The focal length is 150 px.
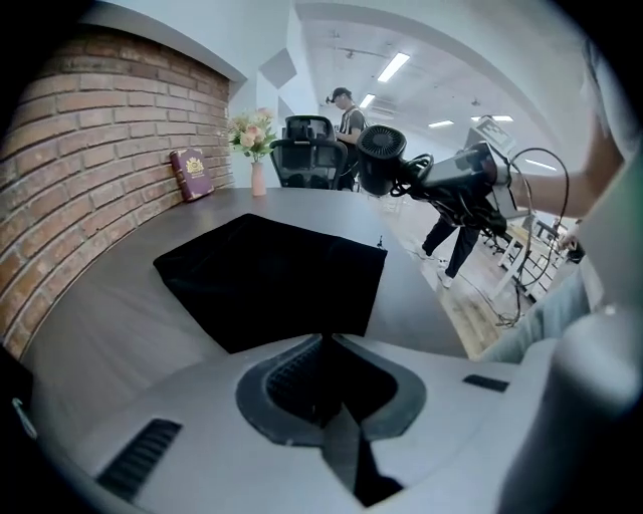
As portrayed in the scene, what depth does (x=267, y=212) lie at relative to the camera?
400mm

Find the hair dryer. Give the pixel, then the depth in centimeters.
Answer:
[382, 158], 18.1 centimeters

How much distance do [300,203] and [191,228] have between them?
1.083 feet

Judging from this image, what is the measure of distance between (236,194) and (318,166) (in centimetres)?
58.3

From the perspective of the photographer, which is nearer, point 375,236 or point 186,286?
point 186,286

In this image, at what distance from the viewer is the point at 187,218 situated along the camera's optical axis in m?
0.358

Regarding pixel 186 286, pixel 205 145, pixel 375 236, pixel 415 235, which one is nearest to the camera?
pixel 186 286

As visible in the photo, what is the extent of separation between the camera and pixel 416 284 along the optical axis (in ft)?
0.681

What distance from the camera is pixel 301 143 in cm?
77.2

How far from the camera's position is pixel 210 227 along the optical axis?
12.24 inches

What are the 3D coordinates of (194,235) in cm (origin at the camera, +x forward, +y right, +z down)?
(27.7, -29.1, -5.1)

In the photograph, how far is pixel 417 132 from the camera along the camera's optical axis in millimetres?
2540

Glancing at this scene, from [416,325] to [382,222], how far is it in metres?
0.313

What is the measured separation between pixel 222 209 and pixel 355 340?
517mm

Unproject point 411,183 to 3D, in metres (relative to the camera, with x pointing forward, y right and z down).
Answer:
(0.199, 0.133, -0.114)

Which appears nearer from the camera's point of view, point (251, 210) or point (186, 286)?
point (186, 286)

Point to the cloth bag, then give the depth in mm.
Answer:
(272, 280), 192 mm

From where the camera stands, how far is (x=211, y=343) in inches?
4.61

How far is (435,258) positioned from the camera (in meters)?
1.859
